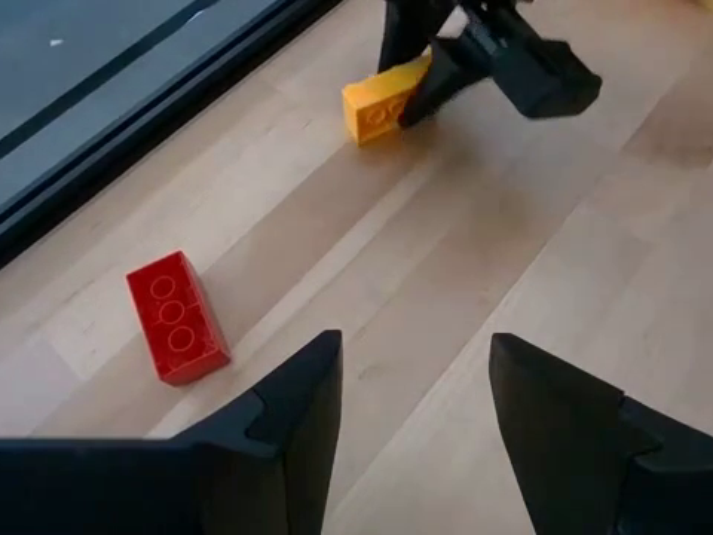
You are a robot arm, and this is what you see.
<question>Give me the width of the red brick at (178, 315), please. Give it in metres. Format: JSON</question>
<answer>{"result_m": 0.035}</answer>
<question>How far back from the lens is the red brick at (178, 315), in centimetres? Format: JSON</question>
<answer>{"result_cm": 24.7}</answer>
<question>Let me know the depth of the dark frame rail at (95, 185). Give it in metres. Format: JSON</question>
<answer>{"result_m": 0.307}</answer>
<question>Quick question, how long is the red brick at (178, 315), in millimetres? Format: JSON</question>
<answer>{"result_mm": 67}</answer>
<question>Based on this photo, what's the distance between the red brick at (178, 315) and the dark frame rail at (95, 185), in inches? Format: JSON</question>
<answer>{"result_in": 4.9}</answer>
